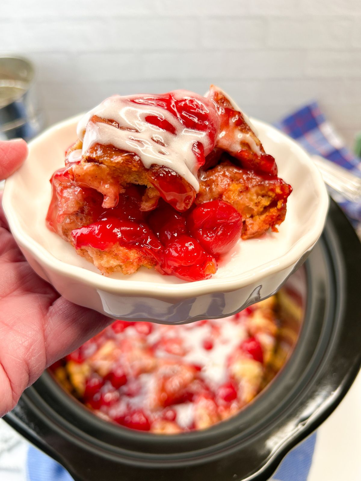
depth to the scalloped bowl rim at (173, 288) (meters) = 0.248
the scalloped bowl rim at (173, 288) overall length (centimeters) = 13.3
